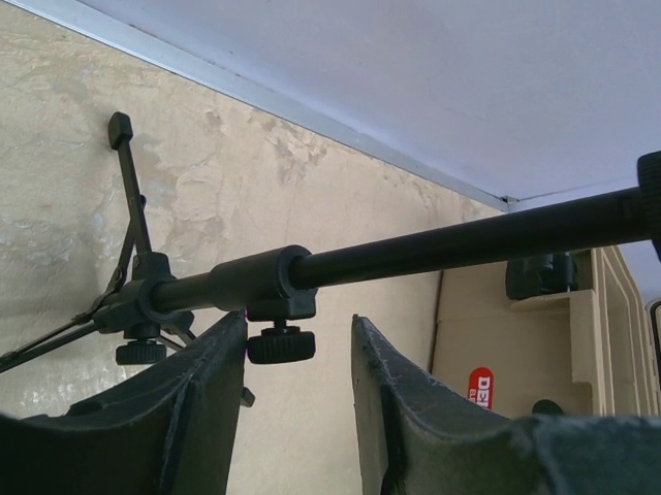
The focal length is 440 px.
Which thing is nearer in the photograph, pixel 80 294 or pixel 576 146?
pixel 80 294

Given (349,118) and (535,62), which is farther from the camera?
(349,118)

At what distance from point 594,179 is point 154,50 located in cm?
69.6

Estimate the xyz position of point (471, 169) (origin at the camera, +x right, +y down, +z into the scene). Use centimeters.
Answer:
(19.6, -10.9, 62.3)

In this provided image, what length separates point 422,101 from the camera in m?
0.433

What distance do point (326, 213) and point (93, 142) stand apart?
0.203 m

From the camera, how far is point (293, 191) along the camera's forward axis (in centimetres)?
37.5

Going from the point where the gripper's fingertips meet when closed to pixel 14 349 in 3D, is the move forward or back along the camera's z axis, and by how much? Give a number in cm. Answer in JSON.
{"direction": "forward", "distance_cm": 6.0}

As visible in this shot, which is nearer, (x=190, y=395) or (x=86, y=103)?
(x=190, y=395)

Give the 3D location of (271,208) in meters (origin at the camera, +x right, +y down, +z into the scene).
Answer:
(-0.047, -0.031, 0.352)

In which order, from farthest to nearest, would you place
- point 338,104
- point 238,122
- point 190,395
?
point 338,104 > point 238,122 > point 190,395

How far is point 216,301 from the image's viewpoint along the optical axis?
0.153m

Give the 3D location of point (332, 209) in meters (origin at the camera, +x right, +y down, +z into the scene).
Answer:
(0.001, -0.034, 0.410)

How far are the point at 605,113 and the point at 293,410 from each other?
449mm

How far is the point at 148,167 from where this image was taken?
0.911ft

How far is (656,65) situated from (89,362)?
19.66 inches

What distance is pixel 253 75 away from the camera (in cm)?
36.7

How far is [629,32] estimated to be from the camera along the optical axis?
1.133 ft

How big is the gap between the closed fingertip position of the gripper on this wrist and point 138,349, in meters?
0.085

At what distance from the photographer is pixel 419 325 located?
0.492 m

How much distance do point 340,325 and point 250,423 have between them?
12.1 cm

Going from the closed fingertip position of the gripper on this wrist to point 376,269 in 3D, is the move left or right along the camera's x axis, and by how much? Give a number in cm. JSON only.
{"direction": "right", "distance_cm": 2.3}

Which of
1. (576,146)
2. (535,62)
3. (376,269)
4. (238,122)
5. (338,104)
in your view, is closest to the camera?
(376,269)

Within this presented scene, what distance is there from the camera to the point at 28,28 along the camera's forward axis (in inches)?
9.36

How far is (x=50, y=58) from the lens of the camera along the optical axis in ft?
0.798

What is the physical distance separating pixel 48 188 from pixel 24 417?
116 millimetres

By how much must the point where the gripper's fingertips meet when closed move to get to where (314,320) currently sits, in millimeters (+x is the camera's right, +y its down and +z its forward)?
(-3, 35, 219)
